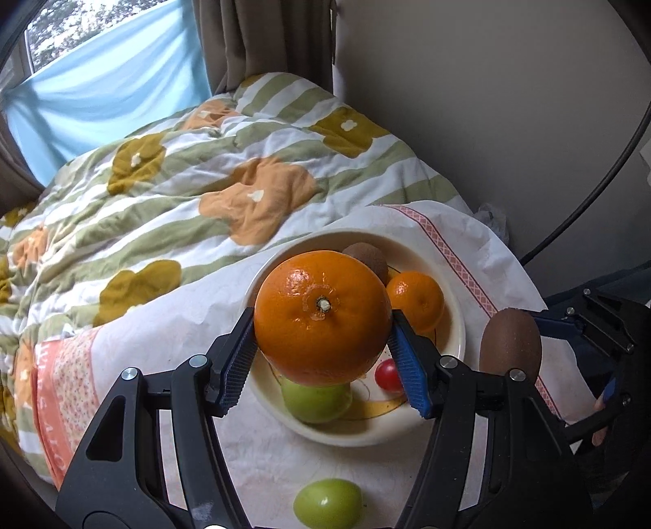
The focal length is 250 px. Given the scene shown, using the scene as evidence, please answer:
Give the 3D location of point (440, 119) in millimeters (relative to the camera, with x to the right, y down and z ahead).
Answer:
(398, -441, 708)

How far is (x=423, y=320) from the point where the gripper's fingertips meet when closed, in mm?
101

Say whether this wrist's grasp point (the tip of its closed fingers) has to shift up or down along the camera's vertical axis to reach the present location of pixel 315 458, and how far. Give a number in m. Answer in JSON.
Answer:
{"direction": "down", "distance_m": 0.144}

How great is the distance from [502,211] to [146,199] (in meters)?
1.047

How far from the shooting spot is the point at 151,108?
87.8cm

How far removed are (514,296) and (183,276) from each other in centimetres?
54.0

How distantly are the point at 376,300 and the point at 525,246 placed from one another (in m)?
0.791

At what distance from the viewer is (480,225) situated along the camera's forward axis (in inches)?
10.97

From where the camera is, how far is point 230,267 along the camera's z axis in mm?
281

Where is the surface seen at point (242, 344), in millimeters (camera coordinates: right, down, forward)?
(-32, 37, 88)

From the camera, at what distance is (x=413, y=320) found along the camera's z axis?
0.187 metres

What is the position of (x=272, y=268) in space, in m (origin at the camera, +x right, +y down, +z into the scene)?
(-0.047, 0.018, 0.227)

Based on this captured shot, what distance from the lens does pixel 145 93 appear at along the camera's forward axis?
2.654 feet

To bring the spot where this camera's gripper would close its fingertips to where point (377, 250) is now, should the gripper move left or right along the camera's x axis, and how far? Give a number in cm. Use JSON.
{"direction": "right", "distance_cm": 4.9}

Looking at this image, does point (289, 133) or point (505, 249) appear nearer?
point (505, 249)

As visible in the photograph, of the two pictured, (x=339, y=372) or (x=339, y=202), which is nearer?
(x=339, y=372)

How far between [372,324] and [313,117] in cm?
82.6

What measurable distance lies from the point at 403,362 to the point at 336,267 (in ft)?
0.156

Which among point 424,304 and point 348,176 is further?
point 348,176

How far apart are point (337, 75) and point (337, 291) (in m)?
1.300

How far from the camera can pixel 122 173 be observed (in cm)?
58.4

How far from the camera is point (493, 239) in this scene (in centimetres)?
26.2

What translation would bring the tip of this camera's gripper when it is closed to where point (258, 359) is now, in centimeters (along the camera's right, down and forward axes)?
(-5.5, 5.8, 6.2)

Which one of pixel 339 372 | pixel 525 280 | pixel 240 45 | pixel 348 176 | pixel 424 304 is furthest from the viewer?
pixel 240 45

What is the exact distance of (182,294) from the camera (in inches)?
9.88

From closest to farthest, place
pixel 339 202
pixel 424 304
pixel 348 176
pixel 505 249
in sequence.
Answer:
pixel 424 304 → pixel 505 249 → pixel 339 202 → pixel 348 176

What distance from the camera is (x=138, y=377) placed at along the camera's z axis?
0.199 feet
